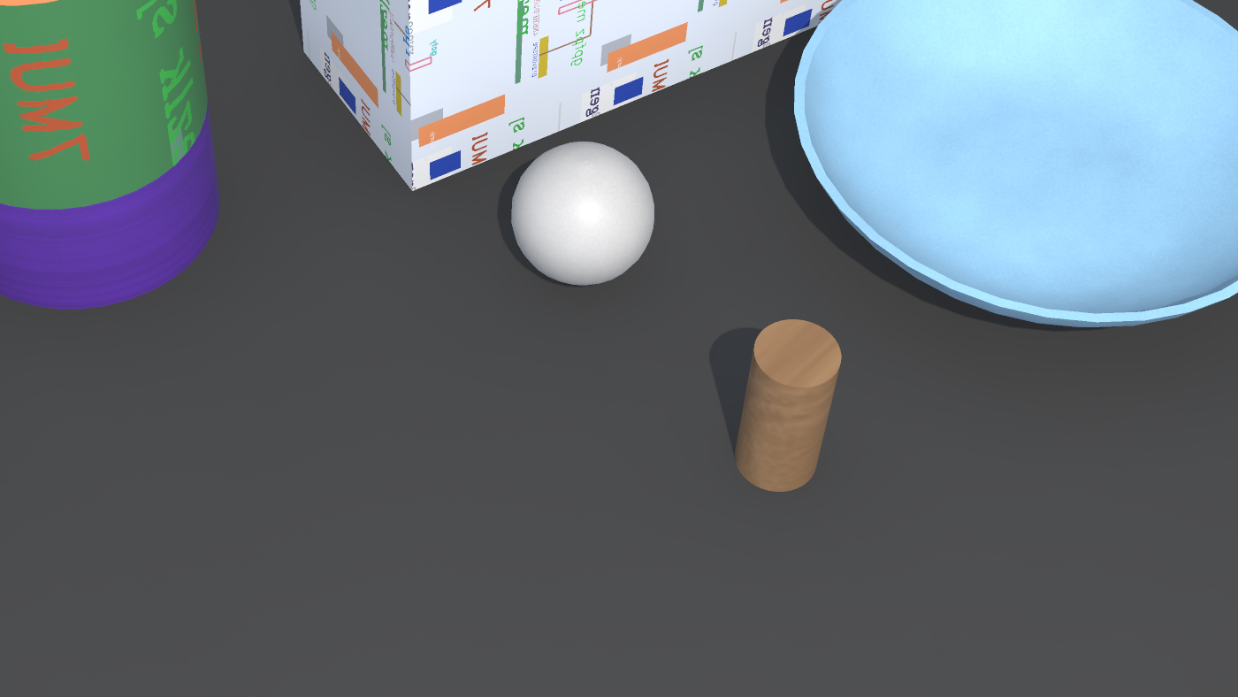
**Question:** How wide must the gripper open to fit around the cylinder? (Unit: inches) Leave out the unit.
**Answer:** 0.8

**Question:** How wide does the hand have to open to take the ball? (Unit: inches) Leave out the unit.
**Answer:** 1.5

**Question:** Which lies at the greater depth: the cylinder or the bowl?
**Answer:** bowl

